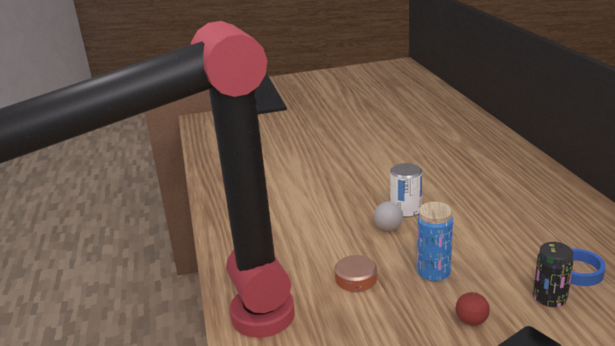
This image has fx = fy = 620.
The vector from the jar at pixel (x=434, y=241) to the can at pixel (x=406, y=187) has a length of 25.1 centimeters.
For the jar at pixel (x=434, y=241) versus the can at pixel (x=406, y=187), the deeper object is the can.
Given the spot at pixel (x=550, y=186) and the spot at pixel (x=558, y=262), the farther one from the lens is the spot at pixel (x=550, y=186).
